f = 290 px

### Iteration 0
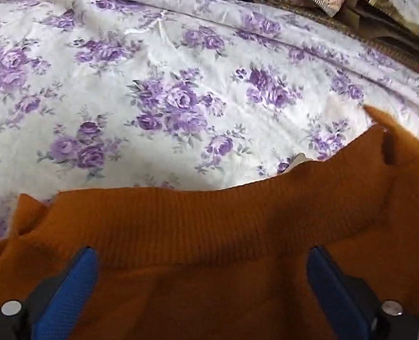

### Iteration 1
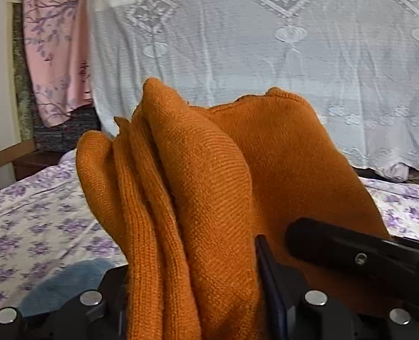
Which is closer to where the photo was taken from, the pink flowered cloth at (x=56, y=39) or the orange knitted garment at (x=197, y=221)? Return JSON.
{"result": "orange knitted garment"}
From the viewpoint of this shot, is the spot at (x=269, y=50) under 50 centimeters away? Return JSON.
{"result": false}
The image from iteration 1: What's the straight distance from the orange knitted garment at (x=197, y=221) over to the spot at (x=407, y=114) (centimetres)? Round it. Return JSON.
{"result_cm": 89}
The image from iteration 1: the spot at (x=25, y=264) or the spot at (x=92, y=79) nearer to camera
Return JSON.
{"result": "spot at (x=25, y=264)"}
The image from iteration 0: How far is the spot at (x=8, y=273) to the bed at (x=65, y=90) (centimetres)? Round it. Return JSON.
{"result_cm": 15}
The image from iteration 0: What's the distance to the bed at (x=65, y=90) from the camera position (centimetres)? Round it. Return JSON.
{"result_cm": 21}
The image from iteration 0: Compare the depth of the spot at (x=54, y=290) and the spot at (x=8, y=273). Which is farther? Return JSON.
{"result": "spot at (x=8, y=273)"}
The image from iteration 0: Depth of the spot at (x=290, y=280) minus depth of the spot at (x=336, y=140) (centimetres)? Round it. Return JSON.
{"result_cm": -12}
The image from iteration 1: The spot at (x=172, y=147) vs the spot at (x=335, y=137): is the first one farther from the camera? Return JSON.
{"result": false}
